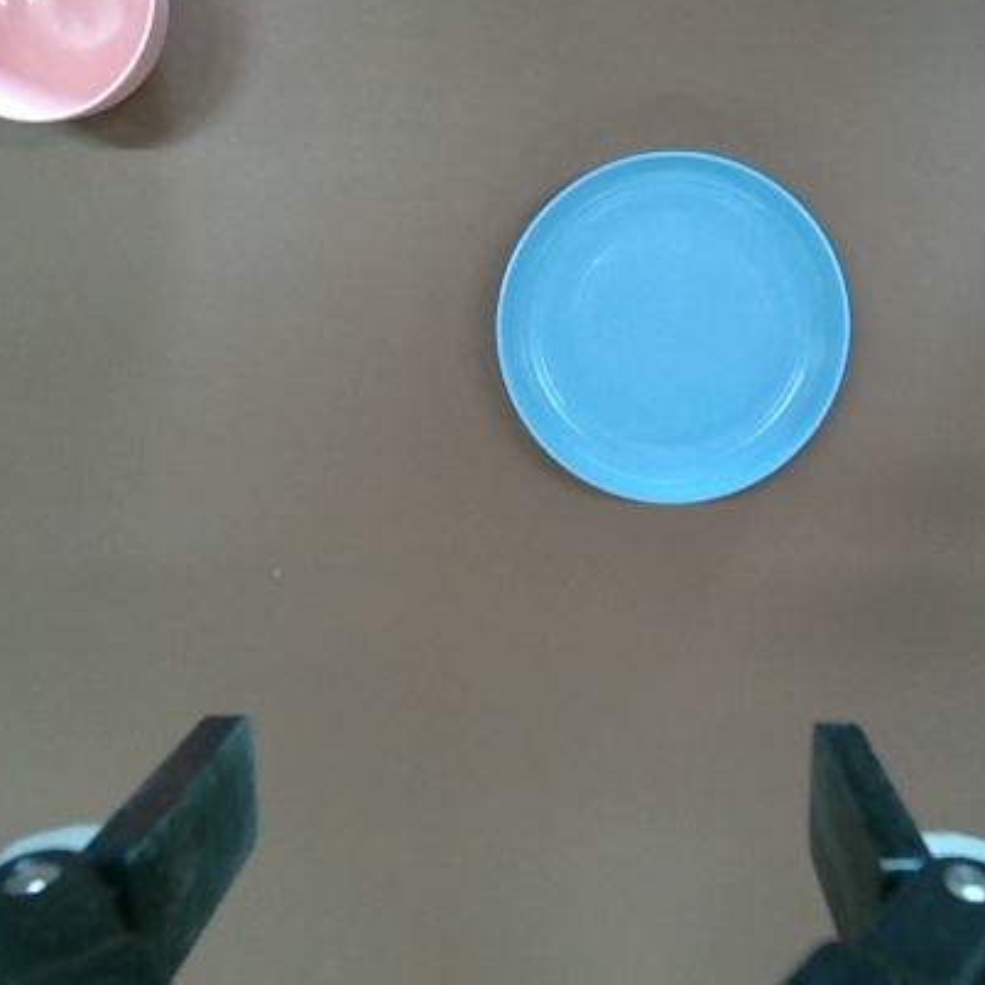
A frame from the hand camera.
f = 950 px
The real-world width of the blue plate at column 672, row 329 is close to 8 inches.
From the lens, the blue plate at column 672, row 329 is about 22 inches away.
